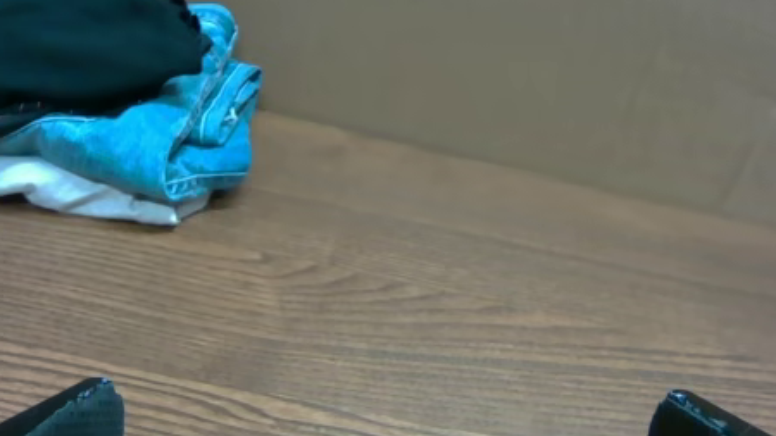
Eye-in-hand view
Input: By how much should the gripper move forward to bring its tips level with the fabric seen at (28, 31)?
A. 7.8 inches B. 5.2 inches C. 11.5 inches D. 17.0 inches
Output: C.
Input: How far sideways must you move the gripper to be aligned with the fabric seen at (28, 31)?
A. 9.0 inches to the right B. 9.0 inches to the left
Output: B.
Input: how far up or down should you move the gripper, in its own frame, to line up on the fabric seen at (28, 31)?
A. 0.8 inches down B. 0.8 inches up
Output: B.
